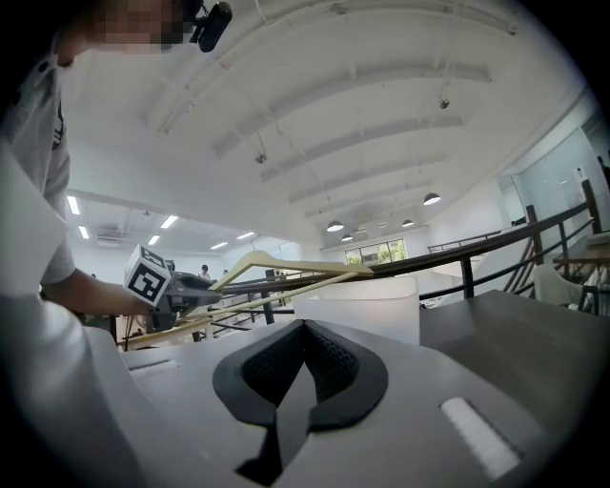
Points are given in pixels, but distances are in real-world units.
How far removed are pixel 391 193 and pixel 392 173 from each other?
3.035 feet

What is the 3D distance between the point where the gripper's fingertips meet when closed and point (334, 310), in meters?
0.270

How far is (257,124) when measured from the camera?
2014 mm

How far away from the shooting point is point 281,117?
6.318ft

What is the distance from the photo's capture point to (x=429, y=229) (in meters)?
5.509

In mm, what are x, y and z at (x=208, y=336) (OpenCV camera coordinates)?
(-857, 791, 1015)

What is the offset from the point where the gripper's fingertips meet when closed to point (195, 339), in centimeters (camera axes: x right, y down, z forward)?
(-155.1, 126.1, 144.8)

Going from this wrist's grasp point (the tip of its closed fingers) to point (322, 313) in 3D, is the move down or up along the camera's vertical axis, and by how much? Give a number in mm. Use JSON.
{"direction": "down", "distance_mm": 121}

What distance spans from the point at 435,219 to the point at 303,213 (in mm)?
5884

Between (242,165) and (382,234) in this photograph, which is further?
(382,234)

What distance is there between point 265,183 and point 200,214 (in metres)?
2.189

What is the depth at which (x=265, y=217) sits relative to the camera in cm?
377.4

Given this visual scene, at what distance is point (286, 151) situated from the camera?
2.939 m

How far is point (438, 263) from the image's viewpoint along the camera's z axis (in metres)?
0.620

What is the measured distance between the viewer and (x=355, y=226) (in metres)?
6.795

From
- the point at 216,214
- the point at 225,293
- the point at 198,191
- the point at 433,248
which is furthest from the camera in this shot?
the point at 433,248

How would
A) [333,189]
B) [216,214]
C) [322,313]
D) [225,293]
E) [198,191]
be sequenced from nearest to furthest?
[322,313]
[225,293]
[198,191]
[216,214]
[333,189]

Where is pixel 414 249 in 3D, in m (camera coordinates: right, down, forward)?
(5.133, 0.070, 5.857)

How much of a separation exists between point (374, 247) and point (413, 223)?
2143 millimetres

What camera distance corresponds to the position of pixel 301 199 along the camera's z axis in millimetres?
4685

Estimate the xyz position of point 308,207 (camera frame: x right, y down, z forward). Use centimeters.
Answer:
(12.3, -155.2, 540.6)

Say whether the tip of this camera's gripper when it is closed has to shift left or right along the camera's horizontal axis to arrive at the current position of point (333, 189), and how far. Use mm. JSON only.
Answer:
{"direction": "right", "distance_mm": 888}

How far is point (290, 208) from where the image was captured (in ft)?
17.137

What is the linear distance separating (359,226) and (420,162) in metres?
3.826

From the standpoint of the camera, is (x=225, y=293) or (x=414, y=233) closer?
(x=225, y=293)

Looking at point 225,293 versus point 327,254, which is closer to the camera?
point 225,293

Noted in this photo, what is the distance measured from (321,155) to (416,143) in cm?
265.2
